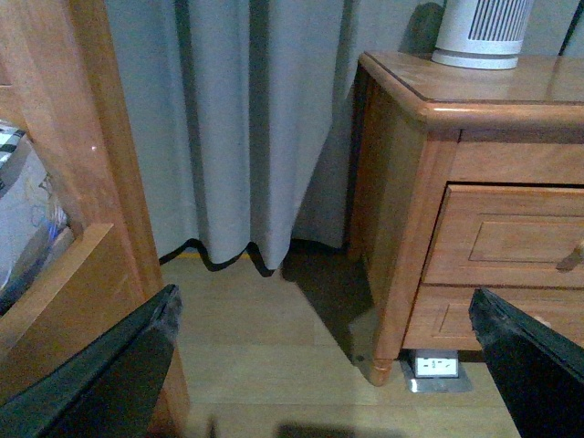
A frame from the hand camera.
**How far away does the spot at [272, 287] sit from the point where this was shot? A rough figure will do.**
869 millimeters

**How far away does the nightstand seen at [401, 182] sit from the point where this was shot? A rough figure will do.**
471 millimeters

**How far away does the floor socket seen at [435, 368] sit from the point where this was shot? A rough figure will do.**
649 millimeters

